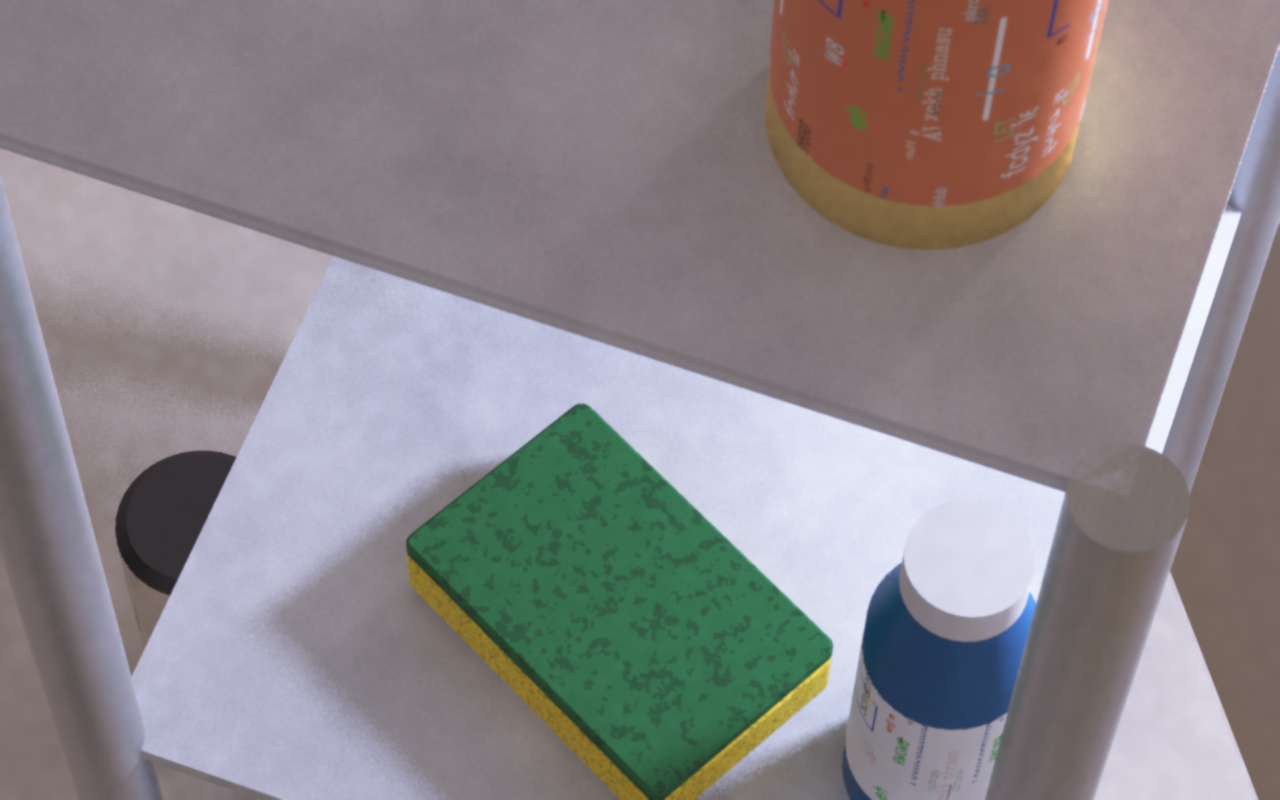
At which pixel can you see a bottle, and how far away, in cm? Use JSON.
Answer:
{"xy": [940, 658], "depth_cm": 81.2}

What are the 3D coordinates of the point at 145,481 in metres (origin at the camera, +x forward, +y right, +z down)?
(1.124, -0.158, 0.026)

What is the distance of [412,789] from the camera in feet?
2.955

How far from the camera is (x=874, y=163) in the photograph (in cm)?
62.2

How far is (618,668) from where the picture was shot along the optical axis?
89.1cm

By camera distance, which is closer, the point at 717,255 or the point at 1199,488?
the point at 717,255

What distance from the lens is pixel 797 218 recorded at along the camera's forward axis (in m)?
0.646

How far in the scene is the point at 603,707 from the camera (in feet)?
2.905

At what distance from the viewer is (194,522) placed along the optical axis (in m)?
1.117

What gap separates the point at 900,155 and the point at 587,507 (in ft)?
1.018

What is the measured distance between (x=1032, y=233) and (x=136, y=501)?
53.3 cm

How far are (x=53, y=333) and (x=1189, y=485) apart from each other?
43.3 cm

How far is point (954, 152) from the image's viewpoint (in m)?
0.615

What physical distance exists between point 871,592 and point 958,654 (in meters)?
0.121

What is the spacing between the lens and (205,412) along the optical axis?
1290mm

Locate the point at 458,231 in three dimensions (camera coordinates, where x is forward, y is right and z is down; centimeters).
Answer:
(64.3, -3.3, -3.1)

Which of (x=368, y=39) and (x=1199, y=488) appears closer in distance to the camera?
(x=368, y=39)

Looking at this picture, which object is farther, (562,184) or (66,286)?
(66,286)
